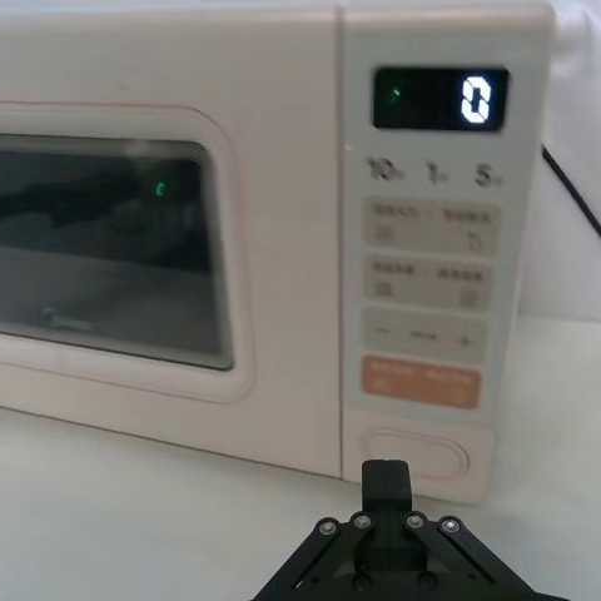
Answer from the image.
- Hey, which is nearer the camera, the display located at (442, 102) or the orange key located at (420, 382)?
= display
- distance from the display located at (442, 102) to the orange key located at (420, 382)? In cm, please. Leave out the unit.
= 12.8
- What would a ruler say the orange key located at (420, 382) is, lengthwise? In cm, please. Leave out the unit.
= 5.8
